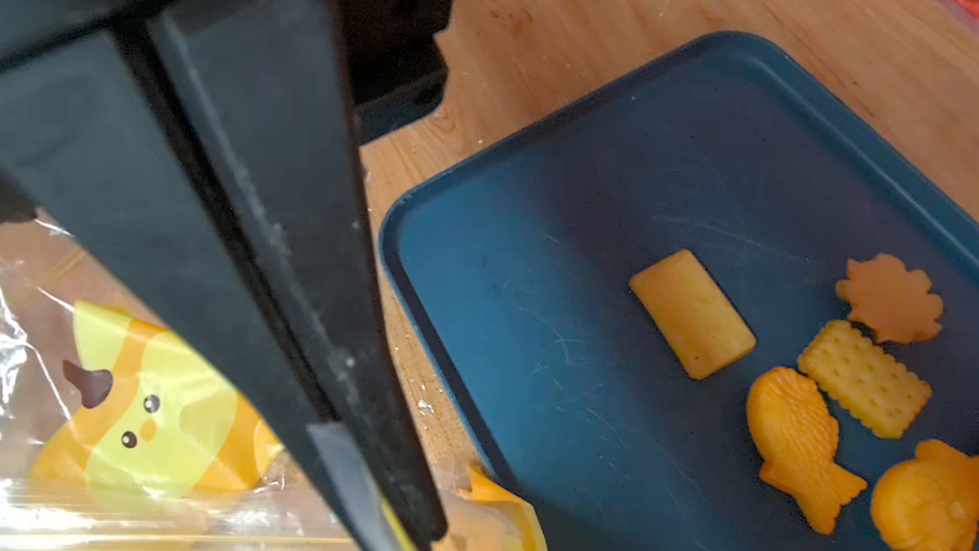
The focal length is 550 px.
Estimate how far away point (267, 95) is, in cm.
6.7
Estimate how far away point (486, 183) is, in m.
0.317
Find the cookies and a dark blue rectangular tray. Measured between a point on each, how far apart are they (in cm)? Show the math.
Cookies: pixel (861, 376), depth ≈ 24.8 cm
Dark blue rectangular tray: pixel (569, 341), depth ≈ 27.5 cm
Offset across the image ≈ 12.8 cm
Depth offset = 27.5 − 24.8 = 2.7 cm
Distance = √(offset across the image² + depth offset²) = √(12.8² + 2.7²) = 13.1 cm
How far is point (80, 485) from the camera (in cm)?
24.0
